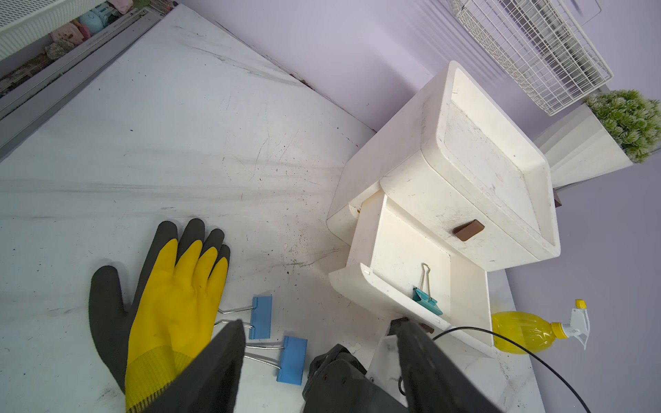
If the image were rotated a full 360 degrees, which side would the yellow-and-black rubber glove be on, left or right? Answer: Left.
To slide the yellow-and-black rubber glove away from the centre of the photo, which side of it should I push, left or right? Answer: Right.
